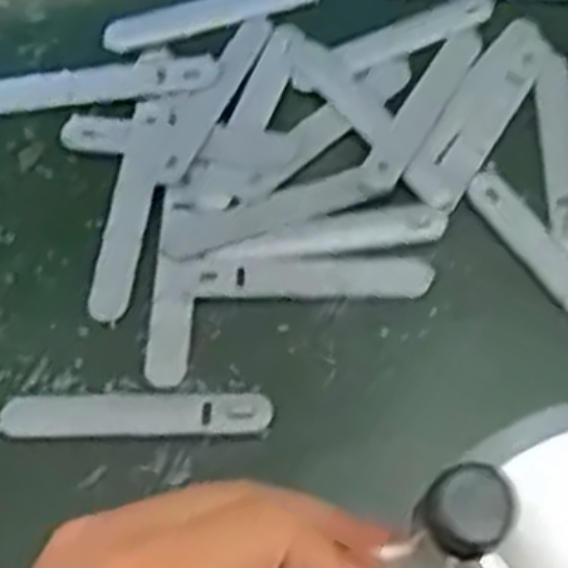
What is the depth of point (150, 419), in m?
0.42
